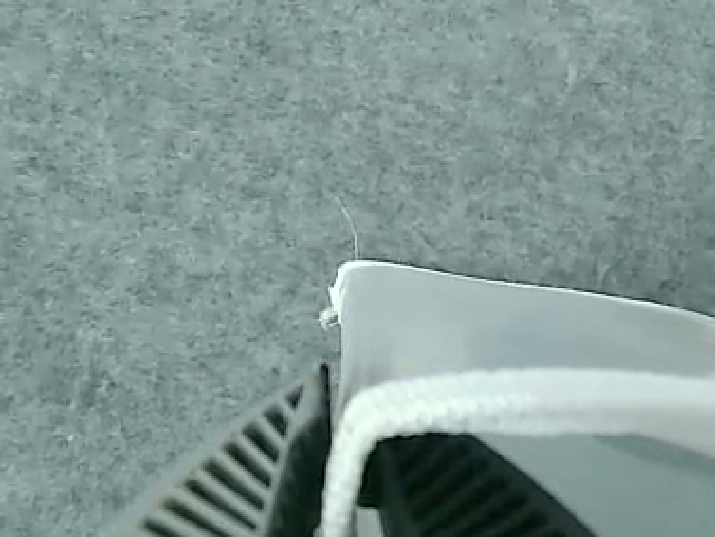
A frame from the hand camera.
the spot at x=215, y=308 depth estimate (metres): 0.340
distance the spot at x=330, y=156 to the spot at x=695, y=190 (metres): 0.162
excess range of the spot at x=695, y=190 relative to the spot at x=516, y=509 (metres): 0.271
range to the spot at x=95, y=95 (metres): 0.376
